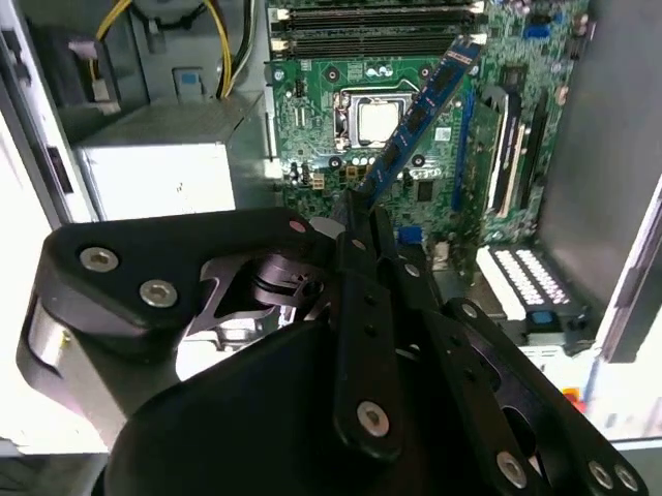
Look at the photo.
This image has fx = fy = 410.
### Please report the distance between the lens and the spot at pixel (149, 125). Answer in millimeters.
256

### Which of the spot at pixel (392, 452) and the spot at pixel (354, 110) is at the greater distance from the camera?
spot at pixel (354, 110)

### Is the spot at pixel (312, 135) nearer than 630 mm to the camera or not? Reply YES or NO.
YES.

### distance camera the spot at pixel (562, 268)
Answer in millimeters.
357

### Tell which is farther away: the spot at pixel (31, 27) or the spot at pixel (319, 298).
spot at pixel (31, 27)

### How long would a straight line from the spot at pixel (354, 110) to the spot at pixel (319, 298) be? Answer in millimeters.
262

